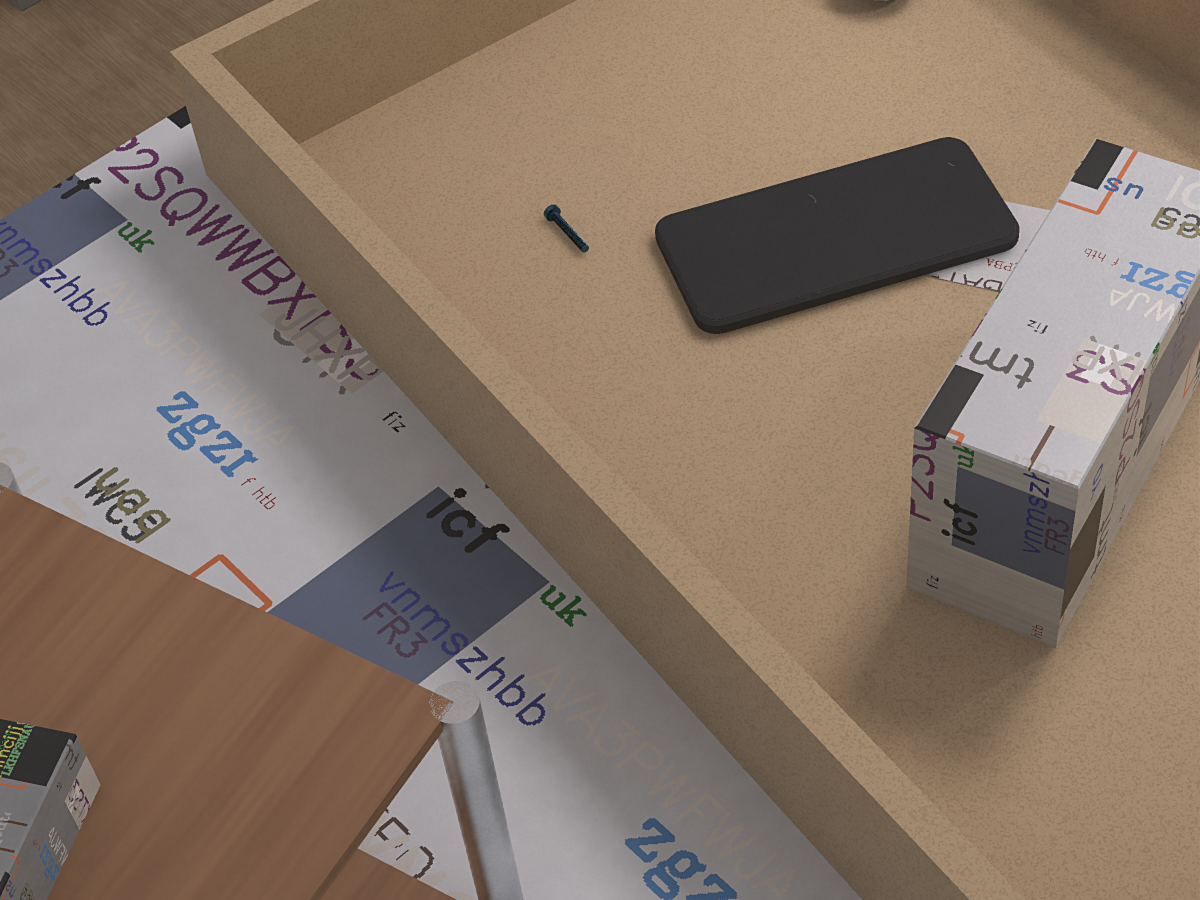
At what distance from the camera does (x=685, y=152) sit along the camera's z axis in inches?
39.99

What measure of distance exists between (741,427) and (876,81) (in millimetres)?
220

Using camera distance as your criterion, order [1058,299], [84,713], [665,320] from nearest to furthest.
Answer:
[84,713] → [1058,299] → [665,320]

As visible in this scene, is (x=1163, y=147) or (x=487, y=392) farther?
(x=1163, y=147)

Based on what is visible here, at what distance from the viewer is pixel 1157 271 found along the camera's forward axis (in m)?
0.813

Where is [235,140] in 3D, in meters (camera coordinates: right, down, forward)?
(-0.159, -0.135, 0.961)

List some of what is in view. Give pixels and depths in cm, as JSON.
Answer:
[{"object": "phone", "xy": [834, 234], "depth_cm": 96.2}, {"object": "bolt", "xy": [556, 217], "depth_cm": 98.8}]

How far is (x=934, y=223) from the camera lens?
96.2cm

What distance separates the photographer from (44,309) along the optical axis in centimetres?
98.8

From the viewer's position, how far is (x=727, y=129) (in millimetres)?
1024

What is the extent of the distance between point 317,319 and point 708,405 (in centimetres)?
18.2

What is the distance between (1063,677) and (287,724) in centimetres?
31.1

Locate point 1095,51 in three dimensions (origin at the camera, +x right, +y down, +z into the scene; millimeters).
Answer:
(234, -188, 1038)

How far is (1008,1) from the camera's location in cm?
106.6

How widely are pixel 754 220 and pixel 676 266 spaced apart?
0.043 m

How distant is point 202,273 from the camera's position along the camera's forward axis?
3.263 feet

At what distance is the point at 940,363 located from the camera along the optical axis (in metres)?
0.922

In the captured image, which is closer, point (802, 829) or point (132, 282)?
point (802, 829)
